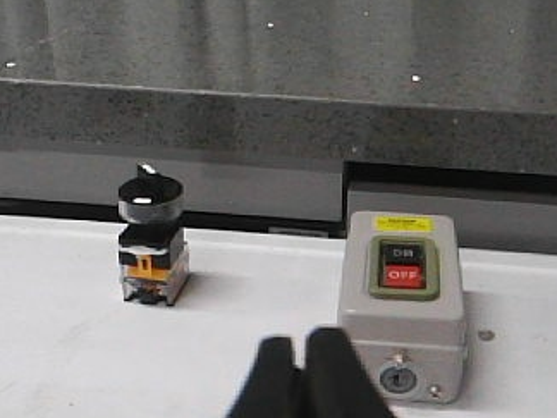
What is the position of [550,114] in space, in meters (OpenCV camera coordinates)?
(0.154, -0.053, 0.473)

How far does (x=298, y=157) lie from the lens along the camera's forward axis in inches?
20.17

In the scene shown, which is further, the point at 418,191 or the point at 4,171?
the point at 4,171

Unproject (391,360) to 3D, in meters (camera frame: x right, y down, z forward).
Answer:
(0.051, 0.068, 0.386)

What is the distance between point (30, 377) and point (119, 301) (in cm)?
7.2

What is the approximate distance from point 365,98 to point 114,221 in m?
0.19

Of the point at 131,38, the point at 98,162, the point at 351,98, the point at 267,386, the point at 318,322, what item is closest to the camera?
the point at 267,386

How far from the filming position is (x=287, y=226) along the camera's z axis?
0.55 meters

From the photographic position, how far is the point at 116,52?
577 mm

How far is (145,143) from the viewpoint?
0.52 meters

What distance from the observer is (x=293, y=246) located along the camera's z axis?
532 mm

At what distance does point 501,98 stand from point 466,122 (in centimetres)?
3.3

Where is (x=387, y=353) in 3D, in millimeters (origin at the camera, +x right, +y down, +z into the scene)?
(49, 65, 385)

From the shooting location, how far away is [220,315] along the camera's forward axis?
46.5 cm

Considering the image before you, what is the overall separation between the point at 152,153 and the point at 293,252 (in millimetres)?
109

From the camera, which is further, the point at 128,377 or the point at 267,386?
the point at 128,377

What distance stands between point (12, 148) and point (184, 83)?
12.8 centimetres

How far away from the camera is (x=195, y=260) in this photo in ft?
1.70

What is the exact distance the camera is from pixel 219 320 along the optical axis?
1.516ft

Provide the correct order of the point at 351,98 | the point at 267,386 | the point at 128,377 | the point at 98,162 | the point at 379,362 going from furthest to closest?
the point at 98,162 → the point at 351,98 → the point at 128,377 → the point at 379,362 → the point at 267,386

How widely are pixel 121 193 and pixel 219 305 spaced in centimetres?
8.3

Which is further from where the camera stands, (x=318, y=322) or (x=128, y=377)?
(x=318, y=322)

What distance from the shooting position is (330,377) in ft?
0.32
